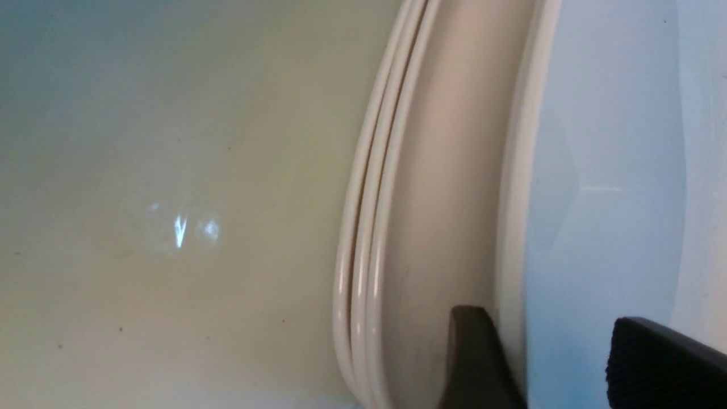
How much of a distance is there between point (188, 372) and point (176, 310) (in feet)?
0.062

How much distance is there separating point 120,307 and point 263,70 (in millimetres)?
80

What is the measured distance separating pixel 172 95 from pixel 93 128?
0.075 ft

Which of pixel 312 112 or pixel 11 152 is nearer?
pixel 11 152

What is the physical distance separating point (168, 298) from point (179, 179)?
34 millimetres

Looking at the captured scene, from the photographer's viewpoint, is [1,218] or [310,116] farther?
[310,116]

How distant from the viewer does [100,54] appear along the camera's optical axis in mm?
133

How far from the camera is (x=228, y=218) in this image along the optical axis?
0.155 m

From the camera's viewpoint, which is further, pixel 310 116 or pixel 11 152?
pixel 310 116

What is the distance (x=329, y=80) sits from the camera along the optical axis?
0.542 ft

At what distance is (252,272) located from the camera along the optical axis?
159 millimetres

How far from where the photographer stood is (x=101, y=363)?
0.449 ft

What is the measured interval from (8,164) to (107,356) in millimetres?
55

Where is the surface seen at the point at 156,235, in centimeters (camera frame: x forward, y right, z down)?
(14.4, -5.8, 0.7)

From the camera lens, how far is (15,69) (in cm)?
12.3

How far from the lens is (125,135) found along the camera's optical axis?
0.454ft

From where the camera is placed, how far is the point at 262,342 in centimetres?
16.1

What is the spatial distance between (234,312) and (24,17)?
0.095m

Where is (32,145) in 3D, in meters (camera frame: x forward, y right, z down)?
(0.126, -0.081, -0.016)

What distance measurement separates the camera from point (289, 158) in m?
0.163

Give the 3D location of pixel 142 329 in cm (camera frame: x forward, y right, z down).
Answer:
(14.2, -6.2, 3.3)
